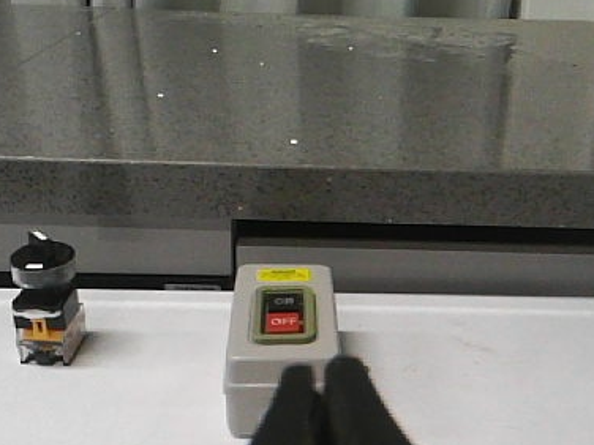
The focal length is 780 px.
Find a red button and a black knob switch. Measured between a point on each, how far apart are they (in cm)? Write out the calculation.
Red button: at (283, 322), depth ≈ 40.6 cm
Black knob switch: at (46, 300), depth ≈ 43.6 cm
Difference in the image plane ≈ 13.4 cm
Depth difference = 43.6 - 40.6 = 3.0 cm
Straight-line distance = √(difference in the image plane² + depth difference²) = √(13.4² + 3.0²) = 13.7 cm
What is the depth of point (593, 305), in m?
0.536
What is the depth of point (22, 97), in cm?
63.2
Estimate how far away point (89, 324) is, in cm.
49.7
